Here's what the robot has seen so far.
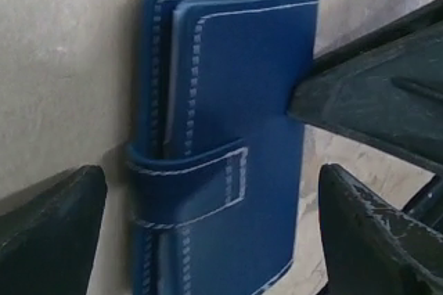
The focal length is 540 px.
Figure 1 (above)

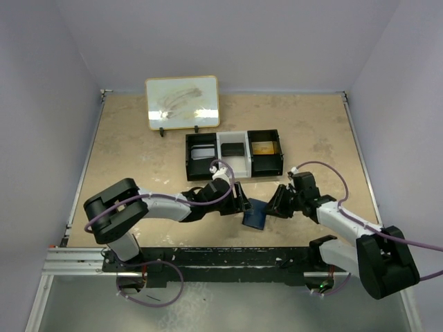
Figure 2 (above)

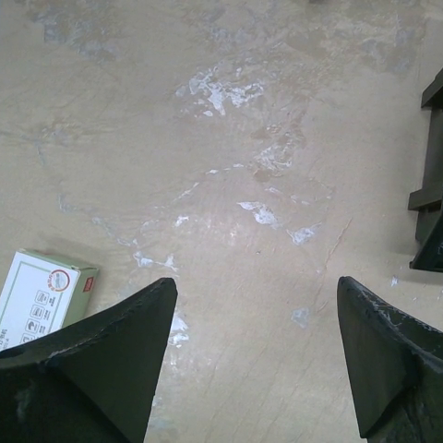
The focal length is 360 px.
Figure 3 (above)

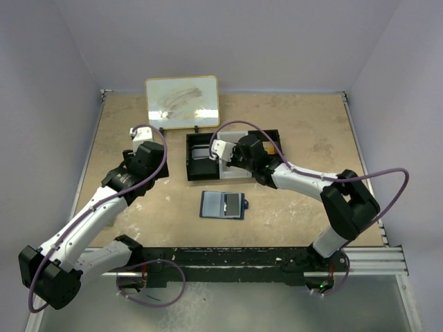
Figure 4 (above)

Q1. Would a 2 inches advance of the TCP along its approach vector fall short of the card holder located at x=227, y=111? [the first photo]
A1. no

